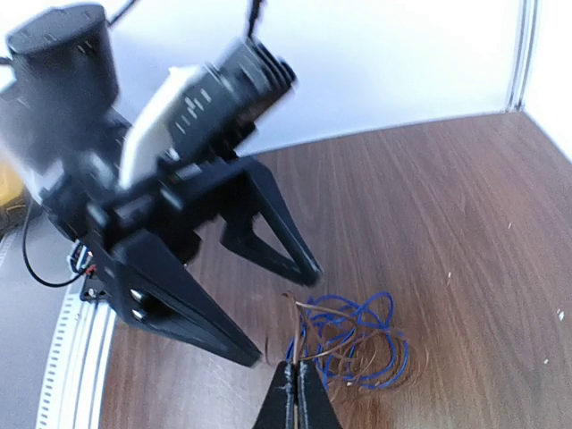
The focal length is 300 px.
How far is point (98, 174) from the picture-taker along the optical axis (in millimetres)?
150

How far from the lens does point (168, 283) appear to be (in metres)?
0.116

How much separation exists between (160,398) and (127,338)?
9.5 cm

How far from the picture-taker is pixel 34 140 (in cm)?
13.5

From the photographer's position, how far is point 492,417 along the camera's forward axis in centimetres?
18.4

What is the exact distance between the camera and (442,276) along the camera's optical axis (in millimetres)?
288

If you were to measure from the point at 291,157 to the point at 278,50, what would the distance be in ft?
0.559

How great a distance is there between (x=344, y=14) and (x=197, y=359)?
49.4 centimetres

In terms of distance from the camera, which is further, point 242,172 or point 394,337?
point 394,337

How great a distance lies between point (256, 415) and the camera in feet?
0.787

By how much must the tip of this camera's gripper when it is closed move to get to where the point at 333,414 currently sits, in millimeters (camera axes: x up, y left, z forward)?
(6, -9, -30)

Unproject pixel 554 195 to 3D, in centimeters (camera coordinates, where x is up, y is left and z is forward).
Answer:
(2.4, -36.4, 30.7)

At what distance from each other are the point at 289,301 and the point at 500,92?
0.556 meters

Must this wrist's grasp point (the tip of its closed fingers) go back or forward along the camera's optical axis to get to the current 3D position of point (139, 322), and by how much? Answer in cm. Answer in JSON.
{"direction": "forward", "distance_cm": 4.5}

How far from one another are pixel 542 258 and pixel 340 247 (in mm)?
247

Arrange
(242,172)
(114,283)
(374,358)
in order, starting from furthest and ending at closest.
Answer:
(374,358) > (242,172) > (114,283)

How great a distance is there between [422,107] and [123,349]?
0.607m

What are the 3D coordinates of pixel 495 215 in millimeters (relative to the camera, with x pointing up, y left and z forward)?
(-4, -253, 316)

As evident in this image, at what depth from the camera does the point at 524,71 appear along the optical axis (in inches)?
16.19

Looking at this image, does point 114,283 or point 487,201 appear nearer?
point 114,283

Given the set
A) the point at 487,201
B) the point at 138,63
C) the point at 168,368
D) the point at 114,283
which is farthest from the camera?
the point at 138,63

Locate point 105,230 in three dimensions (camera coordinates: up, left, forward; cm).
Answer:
(-0.8, 8.5, 12.1)

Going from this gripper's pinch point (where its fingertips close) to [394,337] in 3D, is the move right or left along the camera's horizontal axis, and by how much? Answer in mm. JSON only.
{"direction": "right", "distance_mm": 98}

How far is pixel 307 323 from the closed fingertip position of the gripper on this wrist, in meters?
0.209

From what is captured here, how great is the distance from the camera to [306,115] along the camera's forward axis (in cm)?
50.6

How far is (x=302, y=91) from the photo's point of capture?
1.551 ft
